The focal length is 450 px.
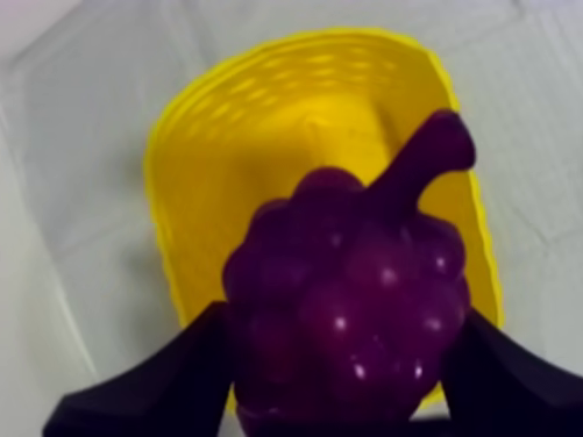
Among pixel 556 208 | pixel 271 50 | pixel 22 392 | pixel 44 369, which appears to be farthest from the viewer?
pixel 44 369

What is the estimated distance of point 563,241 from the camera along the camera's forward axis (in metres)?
0.312

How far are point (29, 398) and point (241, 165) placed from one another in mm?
324

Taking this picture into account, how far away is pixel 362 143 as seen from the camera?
1.136ft

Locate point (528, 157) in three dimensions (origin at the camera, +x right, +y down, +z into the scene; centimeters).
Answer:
(18.4, -4.8, 31.4)

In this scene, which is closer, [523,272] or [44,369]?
[523,272]

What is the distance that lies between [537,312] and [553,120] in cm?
15.7

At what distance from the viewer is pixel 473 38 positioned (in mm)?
316

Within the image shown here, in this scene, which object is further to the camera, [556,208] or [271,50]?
[556,208]

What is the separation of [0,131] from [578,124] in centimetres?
59.3

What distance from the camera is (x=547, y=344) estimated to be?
1.056 ft

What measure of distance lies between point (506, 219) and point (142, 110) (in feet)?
1.095

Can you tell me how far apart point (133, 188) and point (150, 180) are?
0.499 feet

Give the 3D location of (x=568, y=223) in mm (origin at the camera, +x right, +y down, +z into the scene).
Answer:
(219, 4, 309)

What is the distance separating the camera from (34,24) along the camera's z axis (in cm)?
41.1

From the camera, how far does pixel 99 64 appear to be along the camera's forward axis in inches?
16.11

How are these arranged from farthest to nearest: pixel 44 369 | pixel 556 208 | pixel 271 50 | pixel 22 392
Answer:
1. pixel 44 369
2. pixel 22 392
3. pixel 556 208
4. pixel 271 50

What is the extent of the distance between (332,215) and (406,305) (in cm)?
2.7

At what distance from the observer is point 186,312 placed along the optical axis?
277 millimetres

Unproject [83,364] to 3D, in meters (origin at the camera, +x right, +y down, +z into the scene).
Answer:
(-0.238, 0.163, 0.451)

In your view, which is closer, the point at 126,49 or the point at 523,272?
the point at 523,272

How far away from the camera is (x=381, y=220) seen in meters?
0.104

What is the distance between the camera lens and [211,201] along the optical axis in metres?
0.331
